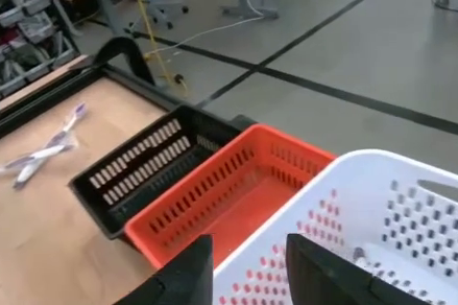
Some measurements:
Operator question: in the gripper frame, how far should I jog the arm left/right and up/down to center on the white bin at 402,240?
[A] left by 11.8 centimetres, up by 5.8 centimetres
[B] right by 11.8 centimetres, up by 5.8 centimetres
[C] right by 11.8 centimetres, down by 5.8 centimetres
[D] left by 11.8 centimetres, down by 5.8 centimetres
C
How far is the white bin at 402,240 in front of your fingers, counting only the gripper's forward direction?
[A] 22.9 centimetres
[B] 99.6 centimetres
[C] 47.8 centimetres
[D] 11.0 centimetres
D
